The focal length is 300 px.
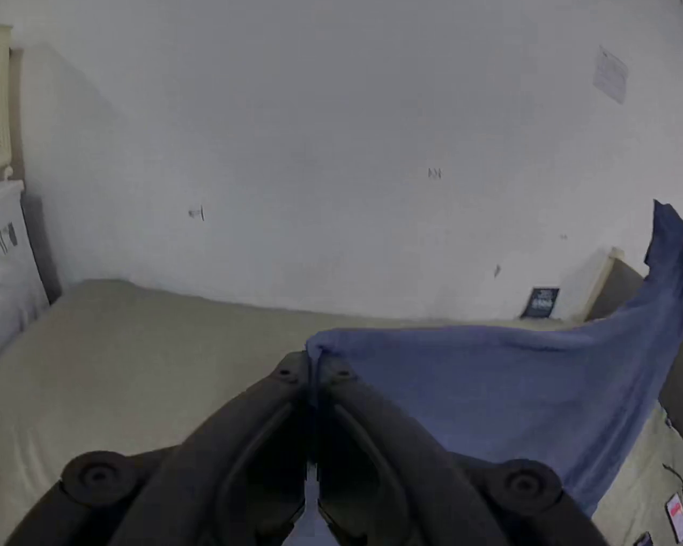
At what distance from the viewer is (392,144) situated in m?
0.722

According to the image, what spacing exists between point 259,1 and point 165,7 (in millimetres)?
250

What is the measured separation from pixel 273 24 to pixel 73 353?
0.947 metres

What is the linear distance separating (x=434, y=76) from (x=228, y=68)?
517 mm

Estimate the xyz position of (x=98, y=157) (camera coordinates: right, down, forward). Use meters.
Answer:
(-0.700, -0.312, 0.641)

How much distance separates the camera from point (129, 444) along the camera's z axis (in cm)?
43.2

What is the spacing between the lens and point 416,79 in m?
0.638

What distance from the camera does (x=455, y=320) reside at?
104.3 cm

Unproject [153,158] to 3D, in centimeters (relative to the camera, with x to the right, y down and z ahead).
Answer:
(-50.5, -29.7, 67.1)

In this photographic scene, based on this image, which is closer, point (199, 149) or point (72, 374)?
point (72, 374)

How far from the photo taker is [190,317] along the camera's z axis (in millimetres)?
792

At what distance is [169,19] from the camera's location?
0.482 metres

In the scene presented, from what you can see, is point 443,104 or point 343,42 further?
point 443,104

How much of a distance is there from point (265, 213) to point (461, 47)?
0.694 meters

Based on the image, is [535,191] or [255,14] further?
[535,191]

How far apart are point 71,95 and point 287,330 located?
0.954 metres

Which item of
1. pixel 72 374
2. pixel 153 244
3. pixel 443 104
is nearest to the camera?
pixel 72 374

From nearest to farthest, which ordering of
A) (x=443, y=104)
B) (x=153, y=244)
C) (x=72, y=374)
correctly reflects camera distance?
(x=72, y=374)
(x=443, y=104)
(x=153, y=244)

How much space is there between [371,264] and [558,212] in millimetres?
694

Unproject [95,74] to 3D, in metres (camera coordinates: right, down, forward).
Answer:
(-0.669, -0.520, 0.513)

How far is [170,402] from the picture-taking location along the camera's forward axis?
1.794 ft

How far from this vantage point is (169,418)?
0.515 m

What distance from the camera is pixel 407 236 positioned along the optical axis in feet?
2.824
